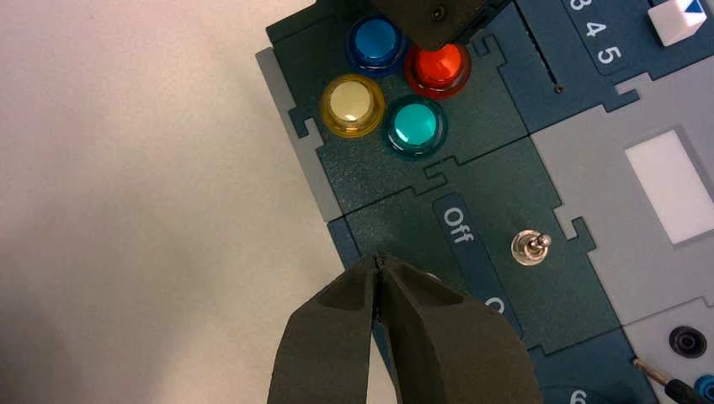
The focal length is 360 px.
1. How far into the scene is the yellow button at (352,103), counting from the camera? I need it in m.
0.175 m
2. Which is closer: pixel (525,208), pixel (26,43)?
pixel (525,208)
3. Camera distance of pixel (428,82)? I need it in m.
0.173 m
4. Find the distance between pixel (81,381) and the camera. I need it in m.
0.284 m
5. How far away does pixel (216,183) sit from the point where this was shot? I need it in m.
0.280 m
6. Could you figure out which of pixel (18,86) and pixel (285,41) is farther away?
pixel (18,86)
